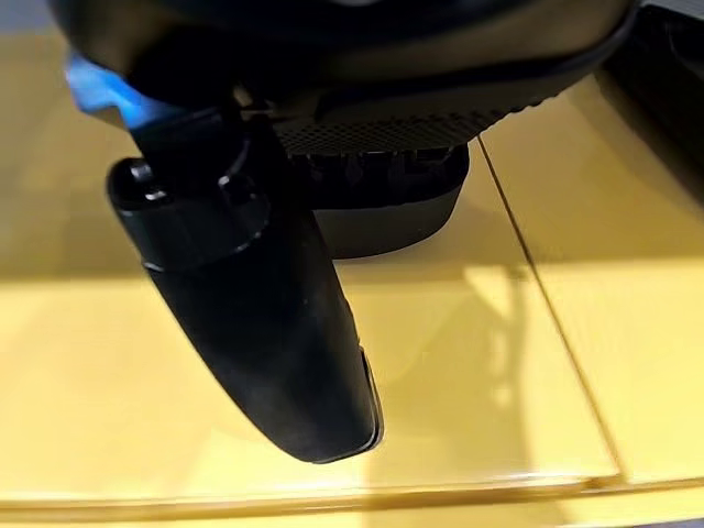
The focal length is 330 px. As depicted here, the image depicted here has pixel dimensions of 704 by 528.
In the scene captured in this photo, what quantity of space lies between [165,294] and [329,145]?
43 mm

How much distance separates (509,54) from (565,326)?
150mm

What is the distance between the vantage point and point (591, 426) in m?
0.136

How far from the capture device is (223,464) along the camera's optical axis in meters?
0.128

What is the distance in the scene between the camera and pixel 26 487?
0.427ft

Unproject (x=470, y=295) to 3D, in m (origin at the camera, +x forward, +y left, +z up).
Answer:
(0.168, -0.060, -0.010)

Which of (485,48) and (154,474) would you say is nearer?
(485,48)

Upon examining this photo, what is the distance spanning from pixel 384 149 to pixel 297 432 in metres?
0.066

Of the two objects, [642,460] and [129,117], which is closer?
[129,117]

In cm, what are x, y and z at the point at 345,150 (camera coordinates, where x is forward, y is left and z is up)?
(7.3, 0.1, 2.7)

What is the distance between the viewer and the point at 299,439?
2.97 inches

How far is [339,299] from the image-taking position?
69mm

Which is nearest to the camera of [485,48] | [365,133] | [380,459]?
[485,48]

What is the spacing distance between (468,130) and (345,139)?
0.079 ft

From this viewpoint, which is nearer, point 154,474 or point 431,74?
point 431,74

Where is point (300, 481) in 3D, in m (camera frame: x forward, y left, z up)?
(0.122, 0.019, -0.076)

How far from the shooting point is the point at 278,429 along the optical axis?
0.073m

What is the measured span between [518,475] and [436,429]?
0.034m

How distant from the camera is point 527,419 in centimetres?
13.6

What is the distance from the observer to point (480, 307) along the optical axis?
0.164 metres

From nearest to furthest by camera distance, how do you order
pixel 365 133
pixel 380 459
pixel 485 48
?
pixel 485 48 < pixel 365 133 < pixel 380 459

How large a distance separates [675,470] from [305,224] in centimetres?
17.8

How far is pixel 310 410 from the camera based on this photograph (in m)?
0.070
